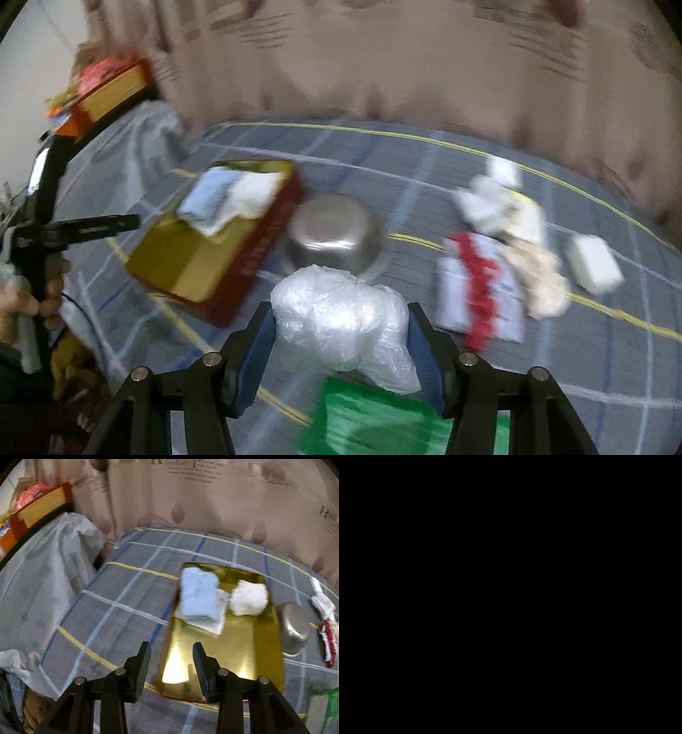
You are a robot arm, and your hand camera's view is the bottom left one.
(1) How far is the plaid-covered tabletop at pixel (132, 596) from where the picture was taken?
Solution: I'd say 28.0 cm.
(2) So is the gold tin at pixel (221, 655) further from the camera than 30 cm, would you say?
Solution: No.
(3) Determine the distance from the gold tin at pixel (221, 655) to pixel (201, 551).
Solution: Just about 27.7 cm.
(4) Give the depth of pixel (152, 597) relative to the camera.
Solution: Pixel (152, 597) sits about 27.8 cm away.
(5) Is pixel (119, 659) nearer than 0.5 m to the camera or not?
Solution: Yes.
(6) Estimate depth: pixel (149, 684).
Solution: Estimated at 17.3 cm.
